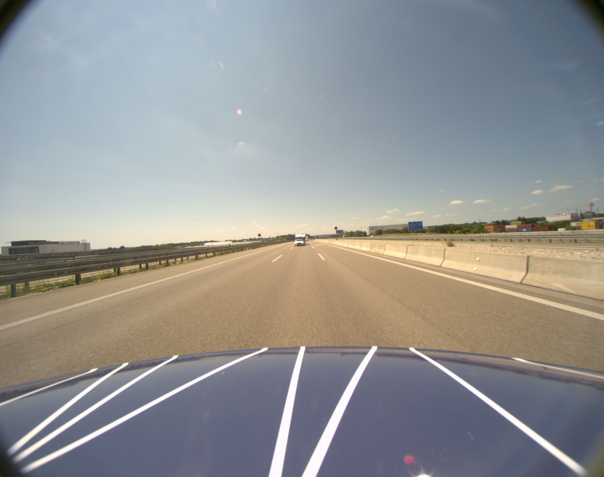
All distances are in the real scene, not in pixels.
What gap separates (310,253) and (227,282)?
564 inches

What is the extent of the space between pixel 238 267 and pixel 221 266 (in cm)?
175

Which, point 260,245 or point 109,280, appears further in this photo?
point 260,245

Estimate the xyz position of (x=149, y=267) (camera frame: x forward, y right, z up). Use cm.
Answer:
(1404, -1017, -178)

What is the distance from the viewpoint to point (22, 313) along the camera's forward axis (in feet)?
18.1

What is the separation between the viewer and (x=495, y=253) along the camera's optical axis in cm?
814

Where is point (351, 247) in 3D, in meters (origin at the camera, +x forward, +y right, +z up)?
(27.84, 6.33, -0.87)

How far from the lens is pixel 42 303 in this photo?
6475 mm

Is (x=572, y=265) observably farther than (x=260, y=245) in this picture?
No

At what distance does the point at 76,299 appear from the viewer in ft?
22.2

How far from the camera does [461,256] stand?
8.38 m

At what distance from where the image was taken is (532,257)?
6752mm

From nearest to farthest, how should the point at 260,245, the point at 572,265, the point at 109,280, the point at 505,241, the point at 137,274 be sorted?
the point at 572,265 → the point at 109,280 → the point at 137,274 → the point at 505,241 → the point at 260,245

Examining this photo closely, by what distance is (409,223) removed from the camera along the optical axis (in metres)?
75.1

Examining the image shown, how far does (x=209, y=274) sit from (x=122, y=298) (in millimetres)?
4284

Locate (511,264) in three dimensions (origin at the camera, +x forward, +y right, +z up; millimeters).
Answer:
(6339, 6224, -700)

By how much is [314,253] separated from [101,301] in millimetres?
16307

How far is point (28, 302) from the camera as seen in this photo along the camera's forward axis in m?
6.66

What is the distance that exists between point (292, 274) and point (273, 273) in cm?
115

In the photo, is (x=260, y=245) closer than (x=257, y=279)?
No

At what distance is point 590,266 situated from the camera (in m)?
5.04

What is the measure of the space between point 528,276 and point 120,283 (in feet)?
47.5

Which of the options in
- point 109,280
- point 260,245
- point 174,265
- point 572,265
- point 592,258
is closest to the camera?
point 572,265
